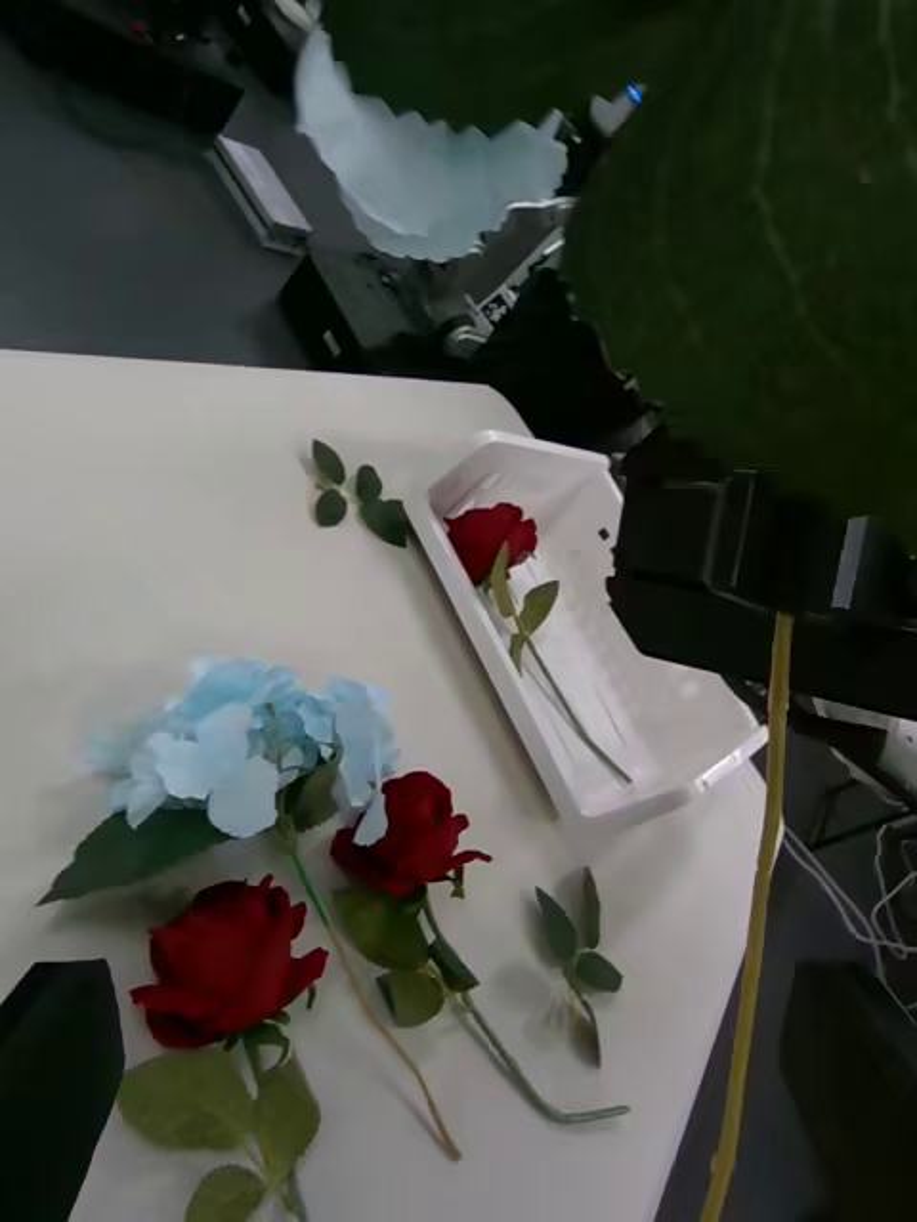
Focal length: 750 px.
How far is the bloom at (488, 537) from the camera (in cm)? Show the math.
Real size ≈ 7.2 cm
Edges: (457, 555), (524, 518)
Size in the image = √((524 − 457)² + (555 − 518)²) = 77 px
Distance = focal length × real size / size in the image = 750 × 7.2 / 77 = 70.1 cm
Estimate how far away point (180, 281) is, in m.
2.026
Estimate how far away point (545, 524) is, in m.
0.886
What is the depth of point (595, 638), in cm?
85.1
